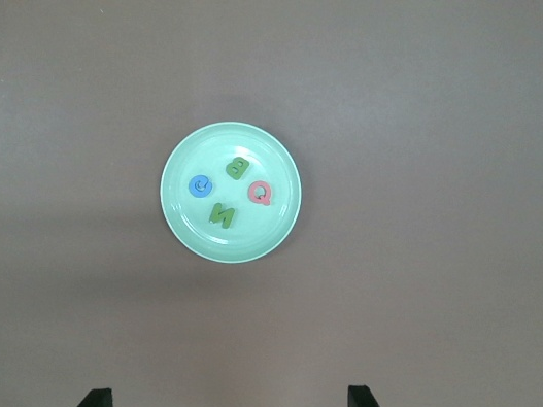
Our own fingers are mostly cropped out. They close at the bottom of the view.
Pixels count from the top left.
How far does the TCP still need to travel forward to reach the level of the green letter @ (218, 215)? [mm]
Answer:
432
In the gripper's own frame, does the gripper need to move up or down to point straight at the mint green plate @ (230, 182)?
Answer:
up
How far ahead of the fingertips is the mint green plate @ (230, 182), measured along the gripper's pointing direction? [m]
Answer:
0.431
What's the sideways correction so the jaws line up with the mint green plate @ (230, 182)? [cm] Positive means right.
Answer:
-2.4
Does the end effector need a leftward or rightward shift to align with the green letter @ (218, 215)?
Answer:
left
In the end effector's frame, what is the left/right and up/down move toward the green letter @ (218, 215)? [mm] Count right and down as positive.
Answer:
-41, -59
